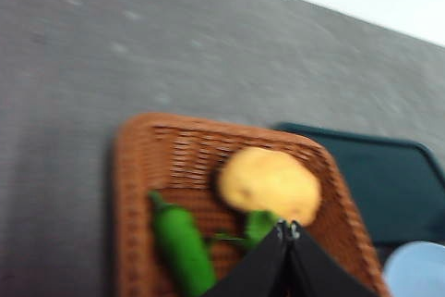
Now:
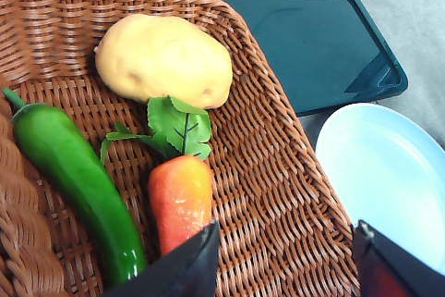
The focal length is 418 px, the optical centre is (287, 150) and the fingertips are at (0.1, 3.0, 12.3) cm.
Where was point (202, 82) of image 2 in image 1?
[294, 204]
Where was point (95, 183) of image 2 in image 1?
[200, 273]
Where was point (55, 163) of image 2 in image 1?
[178, 250]
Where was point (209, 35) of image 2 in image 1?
[304, 168]
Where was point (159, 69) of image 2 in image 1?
[263, 190]
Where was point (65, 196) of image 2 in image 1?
[176, 280]
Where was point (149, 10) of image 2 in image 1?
[260, 145]
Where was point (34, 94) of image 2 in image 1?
[166, 198]
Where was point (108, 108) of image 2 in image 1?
[216, 216]
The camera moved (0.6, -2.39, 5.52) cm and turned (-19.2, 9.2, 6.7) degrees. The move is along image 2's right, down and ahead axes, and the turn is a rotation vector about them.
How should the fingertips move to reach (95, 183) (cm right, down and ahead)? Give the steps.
Same point in image 1: (200, 273)
Lens distortion: small
Without the rotation = (200, 273) rotated by (19.2, -9.2, -6.7) degrees = (139, 145)
Parallax in x = 139 - 95 = 44 px
Pixels from centre = 139 - 287 = -148 px
Depth = (focal length * move right - pixels from centre * move ahead) / parallax = (418 * 0.6 - (-148) * 5.52) / 44 = (250.8 - (-816.96)) / 44 = 1067.76 / 44 = 24.3 cm
Right of the camera = (x - centre x) * depth / focal length = (95 - 287) * 24.3 / 418 = -11.2 cm
Down from the camera = (y - centre y) * depth / focal length = (183 - 150) * 24.3 / 418 = 1.9 cm
From the fingertips = (right, down, depth) - fingertips = (-11.2, 1.9, 24.3) - (0.1, 3.0, 12.3) = (-11.3, -1.1, 12.0) cm
If I closed now, would that point be between the fingertips? no
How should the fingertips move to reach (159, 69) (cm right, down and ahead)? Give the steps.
Same point in image 1: (263, 190)
Lens distortion: small
Without the rotation = (263, 190) rotated by (19.2, -9.2, -6.7) degrees = (189, 54)
Parallax in x = 189 - 159 = 30 px
Pixels from centre = 189 - 287 = -98 px
Depth = (focal length * move right - pixels from centre * move ahead) / parallax = (418 * 0.6 - (-98) * 5.52) / 30 = (250.8 - (-540.96)) / 30 = 791.76 / 30 = 26.4 cm
Right of the camera = (x - centre x) * depth / focal length = (159 - 287) * 26.4 / 418 = -8.1 cm
Down from the camera = (y - centre y) * depth / focal length = (69 - 150) * 26.4 / 418 = -5.1 cm
From the fingertips = (right, down, depth) - fingertips = (-8.1, -5.1, 26.4) - (0.1, 3.0, 12.3) = (-8.2, -8.1, 14.1) cm
If I closed now, would that point be between the fingertips? no
